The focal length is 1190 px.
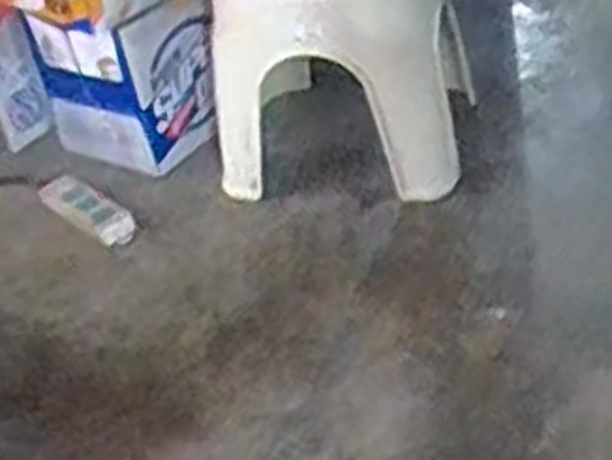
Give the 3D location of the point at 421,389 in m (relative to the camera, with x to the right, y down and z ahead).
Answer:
(0.131, 0.181, 1.354)

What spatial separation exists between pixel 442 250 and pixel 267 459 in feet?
1.293

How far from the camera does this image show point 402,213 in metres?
1.610

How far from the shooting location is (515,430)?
1.279 meters

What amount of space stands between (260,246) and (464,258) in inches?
11.24

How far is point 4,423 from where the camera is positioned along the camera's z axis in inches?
53.13

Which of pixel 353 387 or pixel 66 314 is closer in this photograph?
pixel 353 387

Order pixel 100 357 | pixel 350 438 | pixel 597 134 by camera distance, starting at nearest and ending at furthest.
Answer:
pixel 350 438 → pixel 100 357 → pixel 597 134

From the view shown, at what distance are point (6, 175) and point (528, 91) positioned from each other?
0.832 meters

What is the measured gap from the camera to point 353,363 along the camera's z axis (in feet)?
4.626

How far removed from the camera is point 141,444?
1.353m

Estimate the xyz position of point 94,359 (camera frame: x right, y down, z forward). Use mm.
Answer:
(-260, 160, 1497)

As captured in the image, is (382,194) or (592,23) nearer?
(382,194)

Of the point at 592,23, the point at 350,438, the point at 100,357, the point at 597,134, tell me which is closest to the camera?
the point at 350,438

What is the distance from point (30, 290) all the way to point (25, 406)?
0.936 feet

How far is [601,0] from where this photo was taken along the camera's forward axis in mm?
2041

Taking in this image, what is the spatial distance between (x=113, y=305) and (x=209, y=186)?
0.250m

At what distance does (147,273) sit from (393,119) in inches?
15.43

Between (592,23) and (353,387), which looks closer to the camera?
(353,387)

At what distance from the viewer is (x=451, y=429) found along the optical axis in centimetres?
129.9

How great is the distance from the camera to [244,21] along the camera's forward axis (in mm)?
1542

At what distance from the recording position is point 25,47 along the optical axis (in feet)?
5.939

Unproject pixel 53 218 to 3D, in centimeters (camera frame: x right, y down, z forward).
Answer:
(-36.6, -1.7, 175.7)
